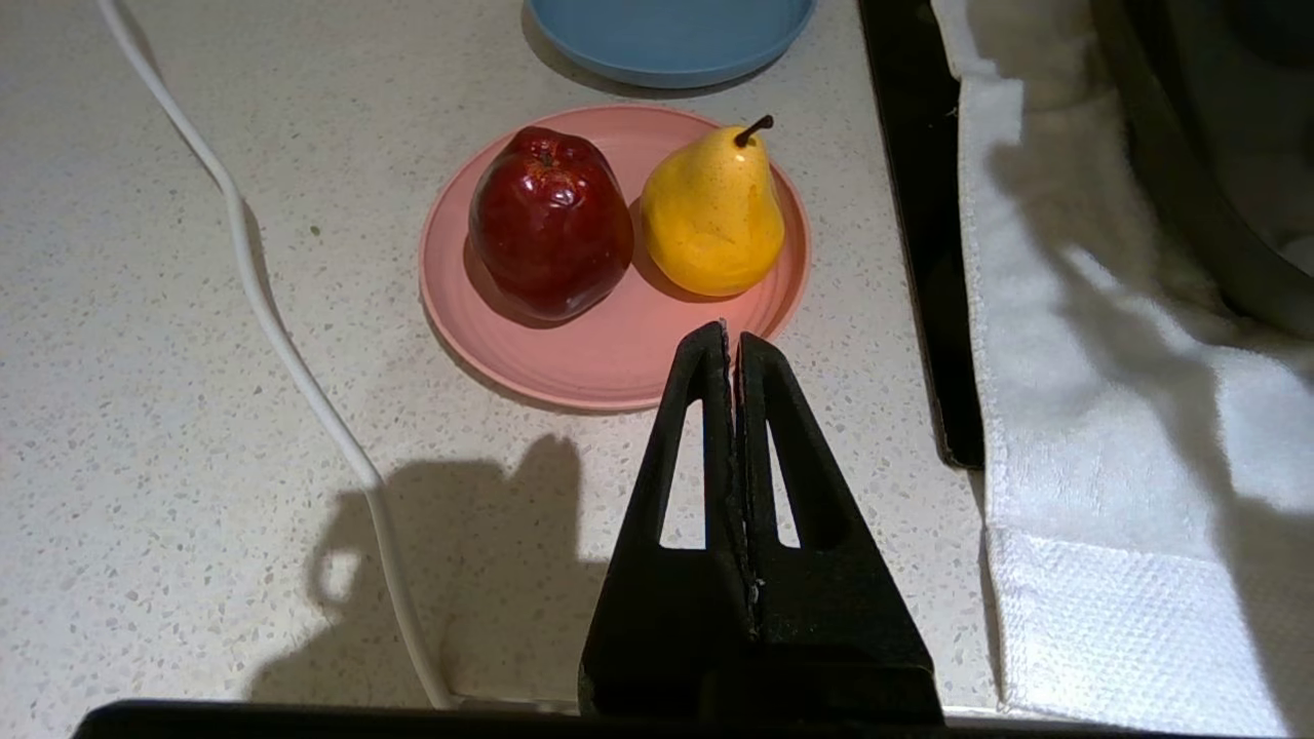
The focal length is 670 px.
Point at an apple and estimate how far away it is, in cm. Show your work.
Position in the image: (549, 214)
Edges: (504, 148), (600, 300)
Apparent size = √((600 − 504)² + (300 − 148)²) = 180 px
True size ≈ 7.4 cm
Distance from the camera = focal length × true size ÷ apparent size = 670 × 7.4 ÷ 180 = 27.5 cm
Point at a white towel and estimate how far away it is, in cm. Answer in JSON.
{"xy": [1147, 393], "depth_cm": 31.0}
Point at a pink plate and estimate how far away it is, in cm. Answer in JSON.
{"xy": [586, 362], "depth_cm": 31.5}
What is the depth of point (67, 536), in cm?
27.5
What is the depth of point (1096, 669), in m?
0.26
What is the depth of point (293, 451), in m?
0.29
